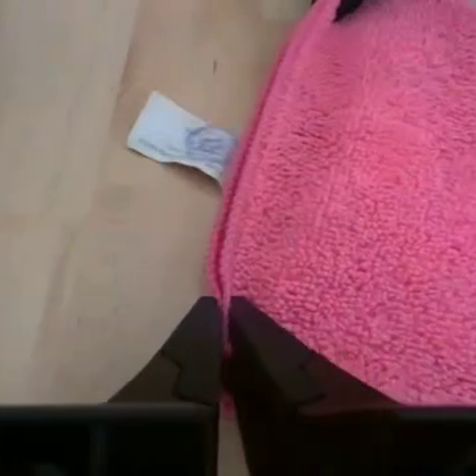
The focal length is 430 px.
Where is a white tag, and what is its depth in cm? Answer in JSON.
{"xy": [172, 138], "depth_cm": 12.9}
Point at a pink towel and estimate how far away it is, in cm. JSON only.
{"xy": [413, 238], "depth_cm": 12.0}
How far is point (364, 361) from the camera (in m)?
0.106
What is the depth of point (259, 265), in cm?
11.3
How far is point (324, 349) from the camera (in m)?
0.106
